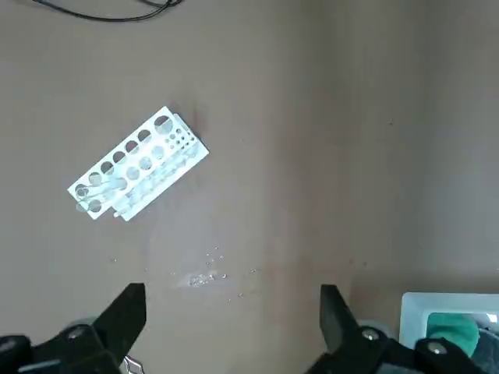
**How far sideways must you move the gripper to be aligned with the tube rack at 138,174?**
Left 0.19 m

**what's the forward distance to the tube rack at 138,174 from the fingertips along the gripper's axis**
Approximately 0.36 m

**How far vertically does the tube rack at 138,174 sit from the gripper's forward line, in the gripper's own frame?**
Up 0.03 m

